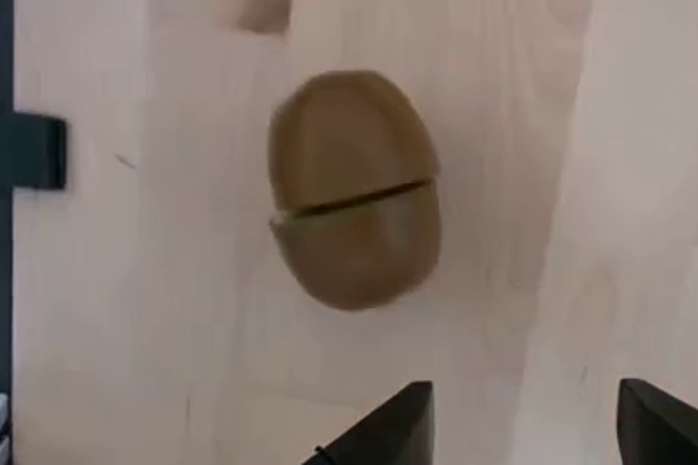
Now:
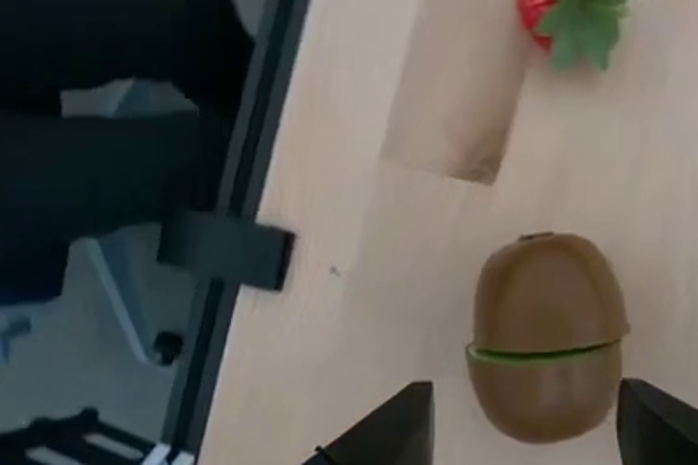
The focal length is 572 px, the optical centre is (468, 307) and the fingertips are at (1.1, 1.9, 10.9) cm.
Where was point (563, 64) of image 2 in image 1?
out of view
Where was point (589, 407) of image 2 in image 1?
[410, 261]
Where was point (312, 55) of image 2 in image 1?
out of view
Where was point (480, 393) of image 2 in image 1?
[291, 264]
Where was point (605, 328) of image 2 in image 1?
[407, 165]
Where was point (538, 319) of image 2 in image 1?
[334, 163]
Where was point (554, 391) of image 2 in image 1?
[368, 246]
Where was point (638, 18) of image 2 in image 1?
out of view
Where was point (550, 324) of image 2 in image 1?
[349, 168]
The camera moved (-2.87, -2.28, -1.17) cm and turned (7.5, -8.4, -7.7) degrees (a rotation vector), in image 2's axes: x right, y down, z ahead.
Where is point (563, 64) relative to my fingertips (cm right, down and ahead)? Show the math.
Same point in image 1: out of view, so can't triangulate
Depth by eye ≈ 18.6 cm
Right of the camera = (x - centre x) · depth / focal length = (563 - 468) · 18.6 / 572 = 3.1 cm
Down from the camera = (y - centre y) · depth / focal length = (64 - 307) · 18.6 / 572 = -7.9 cm
Offset = (right, down, depth) - fingertips = (3.1, -7.9, 18.6) - (1.1, 1.9, 10.9) = (2.0, -9.8, 7.7) cm
Would the fingertips close on that exact spot? no
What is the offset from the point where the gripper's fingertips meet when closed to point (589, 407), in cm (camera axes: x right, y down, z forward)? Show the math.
Same point in image 1: (410, 261)
Lens distortion: small
Without the rotation = (410, 261) rotated by (-7.5, 8.4, 7.7) degrees = (496, 334)
Parallax in x = 496 - 589 = -93 px
Pixels from centre = 496 - 468 = 28 px
Depth = (focal length · move right - pixels from centre · move ahead) / parallax = (572 · (-2.87) - 28 · (-1.17)) / (-93) = (-1641.64 - (-32.76)) / (-93) = -1608.88 / (-93) = 17.3 cm
Right of the camera = (x - centre x) · depth / focal length = (589 - 468) · 17.3 / 572 = 3.7 cm
Down from the camera = (y - centre y) · depth / focal length = (407 - 307) · 17.3 / 572 = 3.0 cm
Offset = (right, down, depth) - fingertips = (3.7, 3.0, 17.3) - (1.1, 1.9, 10.9) = (2.6, 1.1, 6.4) cm
Would the fingertips close on that exact spot? no
